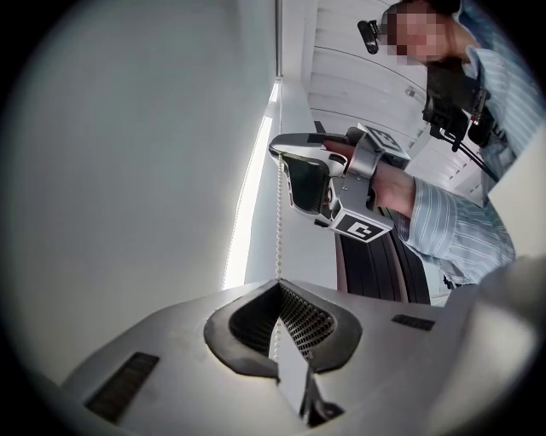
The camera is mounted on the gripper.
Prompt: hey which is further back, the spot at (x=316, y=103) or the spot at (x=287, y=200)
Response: spot at (x=316, y=103)

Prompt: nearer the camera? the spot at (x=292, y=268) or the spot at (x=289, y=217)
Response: spot at (x=292, y=268)

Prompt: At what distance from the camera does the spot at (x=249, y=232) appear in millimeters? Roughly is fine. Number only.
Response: 236

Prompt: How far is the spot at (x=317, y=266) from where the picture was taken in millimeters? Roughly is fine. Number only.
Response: 210

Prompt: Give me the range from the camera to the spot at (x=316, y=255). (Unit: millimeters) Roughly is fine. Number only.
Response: 218

